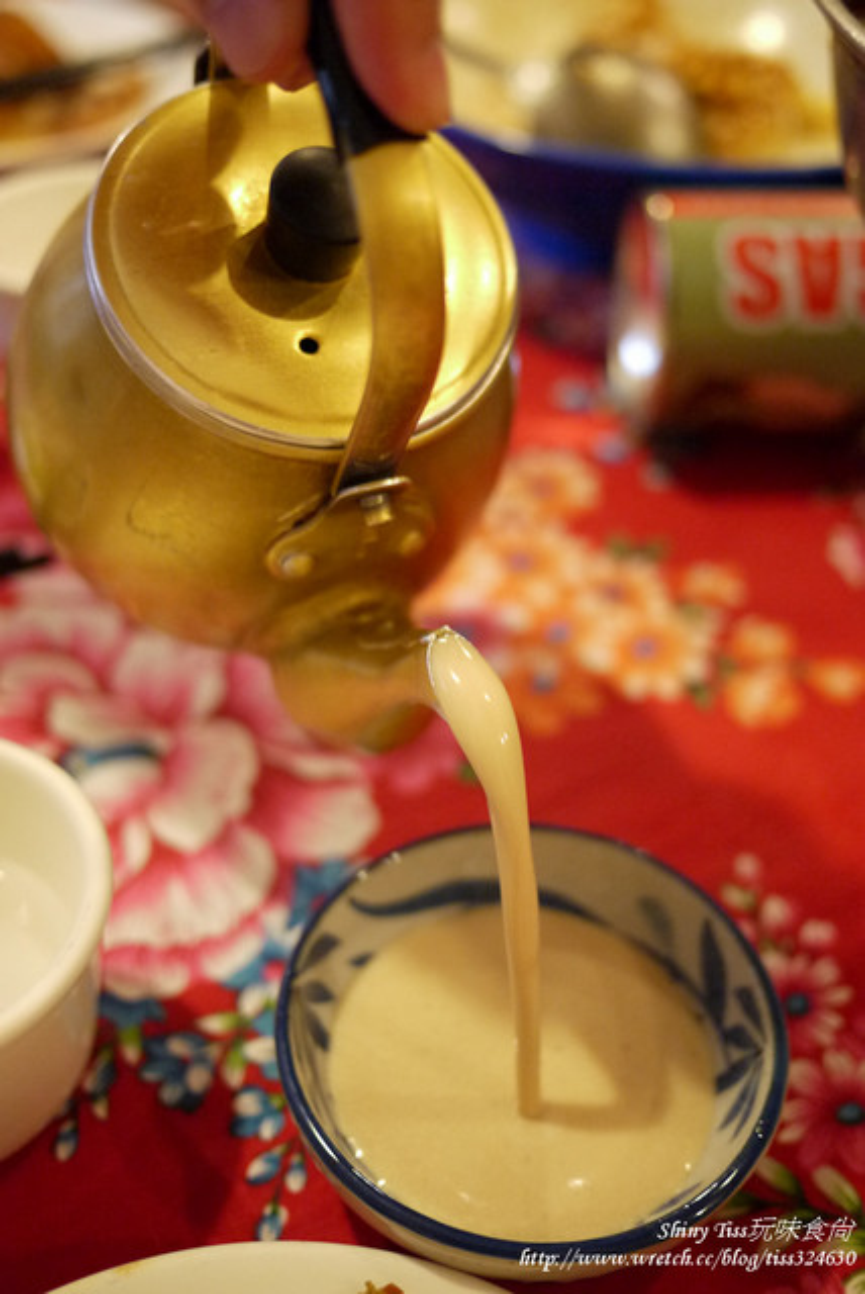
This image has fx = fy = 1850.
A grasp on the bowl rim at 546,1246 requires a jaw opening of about 106 millimetres.
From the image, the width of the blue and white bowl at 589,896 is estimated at 109 millimetres.
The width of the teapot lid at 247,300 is 103 millimetres.
